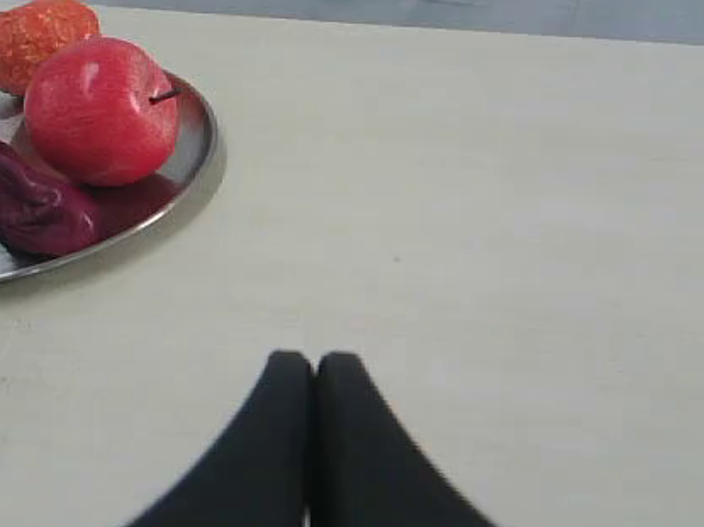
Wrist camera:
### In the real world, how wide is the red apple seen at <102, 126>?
0.080 metres

